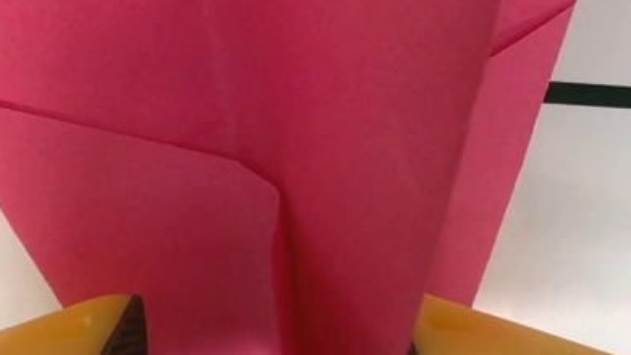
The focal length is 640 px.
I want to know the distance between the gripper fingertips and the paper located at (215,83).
Something like 3.7 centimeters.

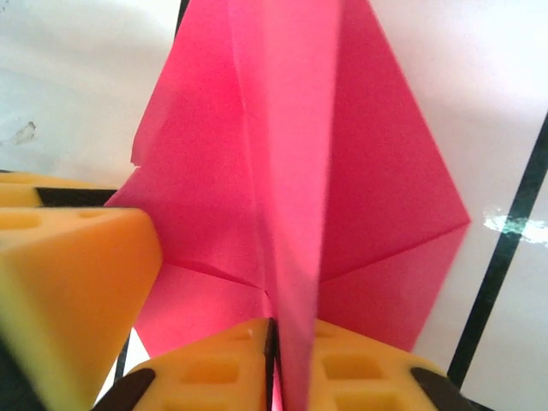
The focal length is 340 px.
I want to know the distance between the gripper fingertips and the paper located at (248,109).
Something like 6.1 centimeters.

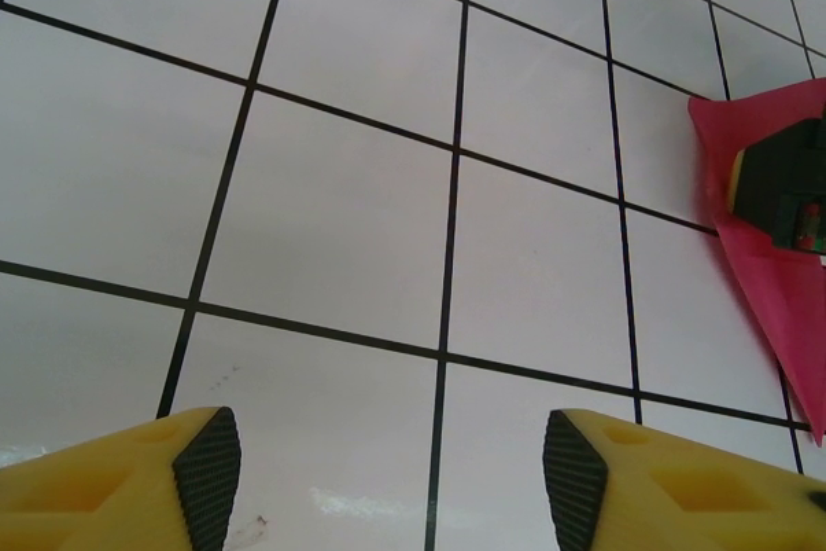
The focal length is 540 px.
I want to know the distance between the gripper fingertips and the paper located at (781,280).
Something like 30.4 centimeters.

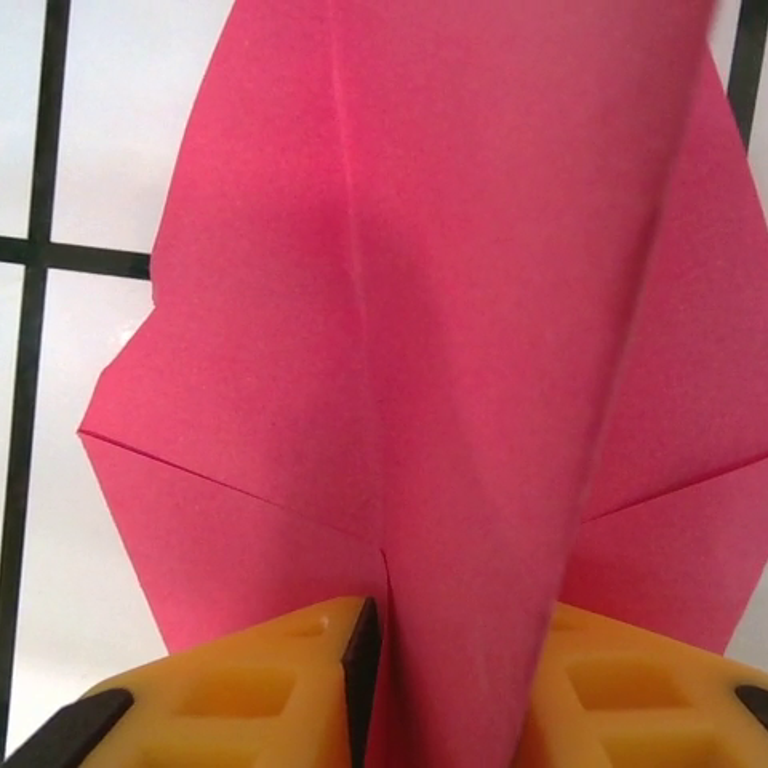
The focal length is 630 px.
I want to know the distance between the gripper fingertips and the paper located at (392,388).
Something like 3.7 centimeters.

